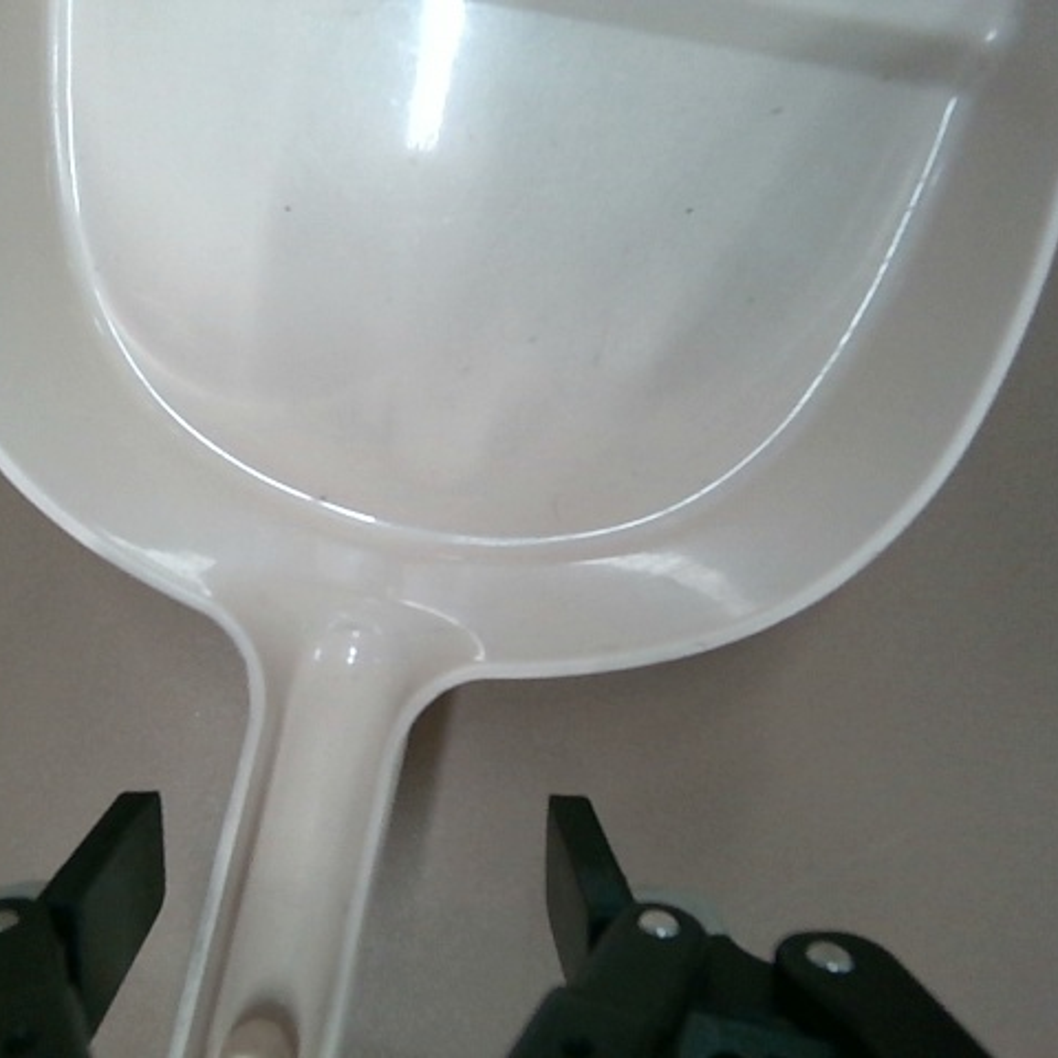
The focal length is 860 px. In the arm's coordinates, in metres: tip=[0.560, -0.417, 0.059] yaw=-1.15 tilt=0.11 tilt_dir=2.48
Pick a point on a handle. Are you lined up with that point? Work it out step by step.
Handle: at (338, 695)
Where the gripper would land: (366, 815)
Error right in the picture ≈ -0.006 m
Error up in the picture ≈ 0.026 m
Picture right, in the arm's axes = (cos(yaw), sin(yaw)) = (cos(-1.15), sin(-1.15)) = (0.408, -0.913)
Picture up, in the arm's axes = (-sin(yaw), cos(yaw)) = (0.913, 0.408)
Move = error right × picture right + error up × picture up = -0.006 × (0.408, -0.913) + 0.026 × (0.913, 0.408) = (0.021, 0.016) m
Goal = tip + move = (0.560, -0.417) + (0.021, 0.016) = (0.581, -0.401) m
Length of the move = √(0.021² + 0.016²) = 0.026 m
Lined up (within 0.02 m)? 0.026 ≥ 0.02, so no
